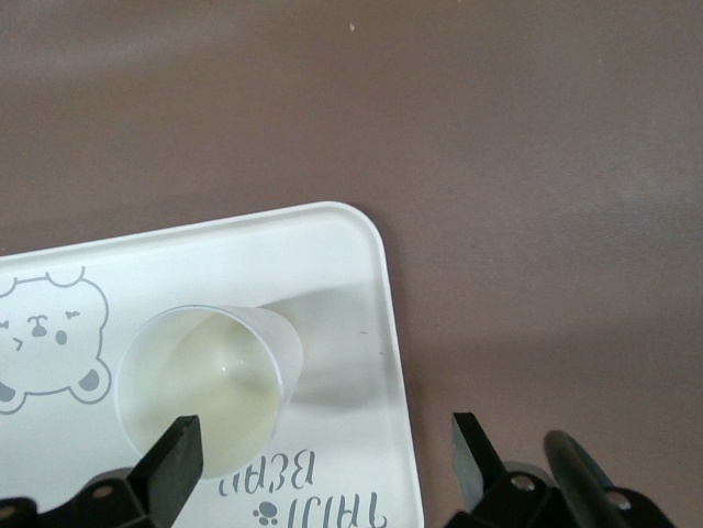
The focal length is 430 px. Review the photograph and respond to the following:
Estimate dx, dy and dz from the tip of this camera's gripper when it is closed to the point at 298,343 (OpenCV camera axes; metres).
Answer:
(-0.023, -0.013, 0.090)

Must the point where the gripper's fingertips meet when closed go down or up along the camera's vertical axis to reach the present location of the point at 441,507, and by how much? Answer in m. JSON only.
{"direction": "down", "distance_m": 0.085}

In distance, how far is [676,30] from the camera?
0.237 m

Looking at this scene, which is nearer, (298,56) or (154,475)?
(154,475)

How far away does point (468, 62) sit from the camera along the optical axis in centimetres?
25.0

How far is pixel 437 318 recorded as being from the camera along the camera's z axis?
25.2 centimetres

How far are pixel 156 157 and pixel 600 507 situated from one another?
0.283 metres

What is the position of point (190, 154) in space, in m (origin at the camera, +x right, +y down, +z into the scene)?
(-0.104, -0.071, 0.269)

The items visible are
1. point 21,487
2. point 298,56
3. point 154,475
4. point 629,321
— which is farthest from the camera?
point 21,487

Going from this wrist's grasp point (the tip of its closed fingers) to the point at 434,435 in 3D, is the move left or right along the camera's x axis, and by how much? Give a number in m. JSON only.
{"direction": "right", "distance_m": 0.059}

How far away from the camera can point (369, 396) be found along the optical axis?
0.255 meters

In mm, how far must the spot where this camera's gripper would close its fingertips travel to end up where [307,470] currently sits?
119

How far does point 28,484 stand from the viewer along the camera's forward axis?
11.13 inches

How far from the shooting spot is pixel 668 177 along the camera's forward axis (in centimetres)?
23.8

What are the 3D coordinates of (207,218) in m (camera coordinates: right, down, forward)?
(-0.093, -0.030, 0.268)

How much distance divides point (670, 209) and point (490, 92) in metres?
0.121

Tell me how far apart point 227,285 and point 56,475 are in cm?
17.5

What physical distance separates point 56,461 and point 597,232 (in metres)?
0.371

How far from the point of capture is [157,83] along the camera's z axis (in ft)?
0.891

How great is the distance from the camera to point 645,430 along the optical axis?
0.239 meters

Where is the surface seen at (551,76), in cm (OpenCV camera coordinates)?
(11.5, -11.0, 24.4)

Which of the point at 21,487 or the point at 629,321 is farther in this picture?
the point at 21,487

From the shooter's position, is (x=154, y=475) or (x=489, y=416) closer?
(x=154, y=475)

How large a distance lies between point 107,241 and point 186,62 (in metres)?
0.125

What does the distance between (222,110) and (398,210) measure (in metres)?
0.128

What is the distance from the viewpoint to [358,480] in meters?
0.256

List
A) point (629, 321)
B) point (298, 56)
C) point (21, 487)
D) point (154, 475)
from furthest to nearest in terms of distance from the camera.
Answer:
1. point (21, 487)
2. point (298, 56)
3. point (629, 321)
4. point (154, 475)
